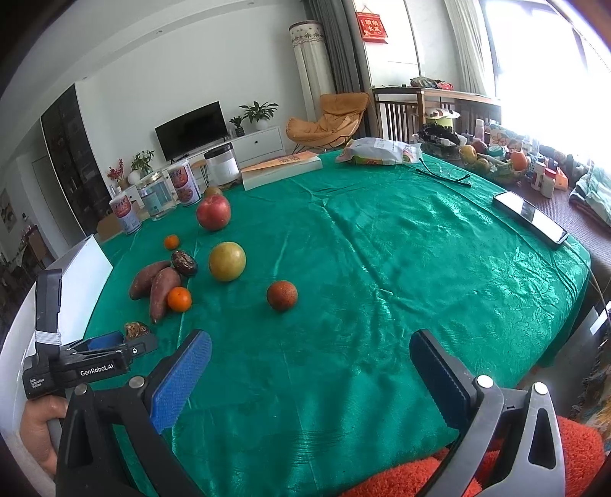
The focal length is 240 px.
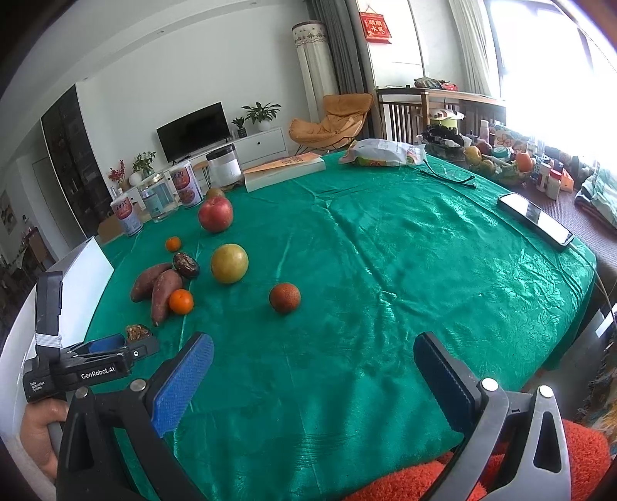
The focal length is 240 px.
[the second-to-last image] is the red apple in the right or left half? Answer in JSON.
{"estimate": "left"}

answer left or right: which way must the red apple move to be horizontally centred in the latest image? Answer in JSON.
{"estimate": "right"}

